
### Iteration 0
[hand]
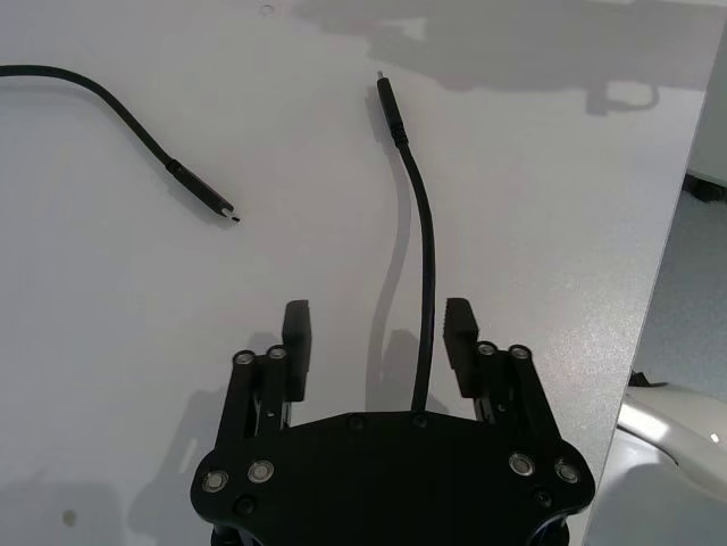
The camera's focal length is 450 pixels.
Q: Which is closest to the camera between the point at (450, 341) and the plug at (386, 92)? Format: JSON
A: {"estimate": "point at (450, 341)"}
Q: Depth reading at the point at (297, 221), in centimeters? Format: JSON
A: {"estimate_cm": 20.2}
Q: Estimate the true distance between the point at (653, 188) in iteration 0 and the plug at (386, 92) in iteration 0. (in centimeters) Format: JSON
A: {"estimate_cm": 14.3}
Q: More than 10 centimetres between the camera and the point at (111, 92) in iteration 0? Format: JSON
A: {"estimate": true}

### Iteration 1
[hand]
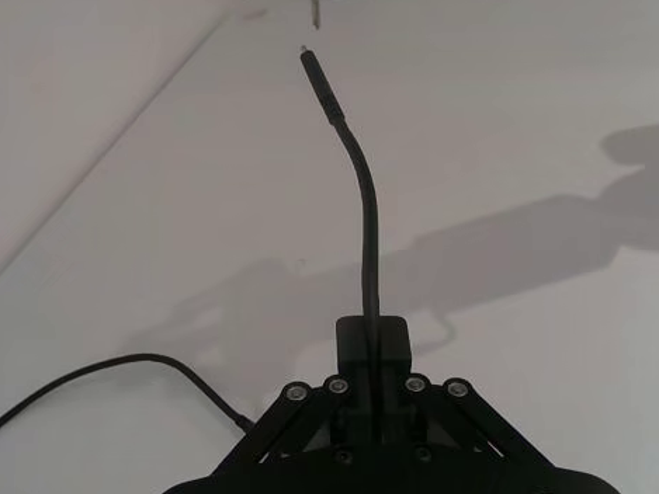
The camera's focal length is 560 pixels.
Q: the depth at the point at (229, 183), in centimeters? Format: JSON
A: {"estimate_cm": 47.8}

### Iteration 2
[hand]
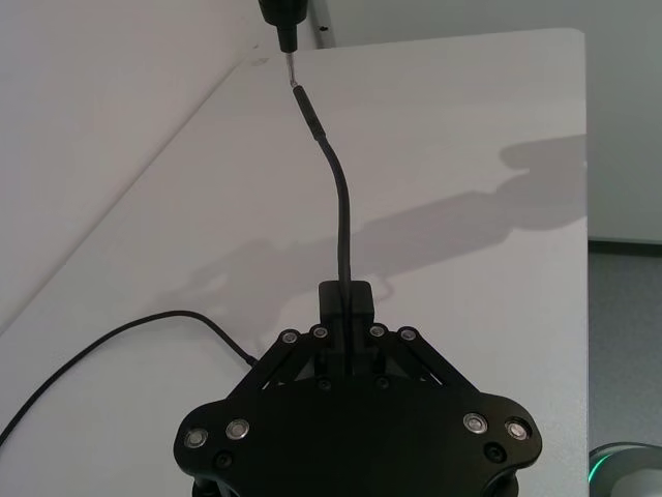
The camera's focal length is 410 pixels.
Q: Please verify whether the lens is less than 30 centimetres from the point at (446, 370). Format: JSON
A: {"estimate": true}
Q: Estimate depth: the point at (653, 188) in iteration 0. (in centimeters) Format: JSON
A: {"estimate_cm": 22.4}
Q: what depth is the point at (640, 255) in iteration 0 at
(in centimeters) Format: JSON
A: {"estimate_cm": 21.2}
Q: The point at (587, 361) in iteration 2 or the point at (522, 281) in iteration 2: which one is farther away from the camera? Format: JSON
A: {"estimate": "point at (522, 281) in iteration 2"}
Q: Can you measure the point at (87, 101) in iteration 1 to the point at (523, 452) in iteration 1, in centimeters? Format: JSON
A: {"estimate_cm": 56.1}
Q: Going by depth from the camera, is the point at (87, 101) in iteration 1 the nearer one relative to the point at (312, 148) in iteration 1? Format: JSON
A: {"estimate": false}
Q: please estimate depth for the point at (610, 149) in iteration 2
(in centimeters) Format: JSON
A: {"estimate_cm": 96.7}
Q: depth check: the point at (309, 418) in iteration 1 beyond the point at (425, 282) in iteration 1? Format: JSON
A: {"estimate": false}
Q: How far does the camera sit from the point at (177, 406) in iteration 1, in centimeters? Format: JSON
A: {"estimate_cm": 31.9}
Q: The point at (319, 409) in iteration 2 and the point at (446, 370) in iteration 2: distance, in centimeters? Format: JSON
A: {"estimate_cm": 5.0}
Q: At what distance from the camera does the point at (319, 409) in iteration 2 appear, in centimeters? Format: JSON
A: {"estimate_cm": 10.7}
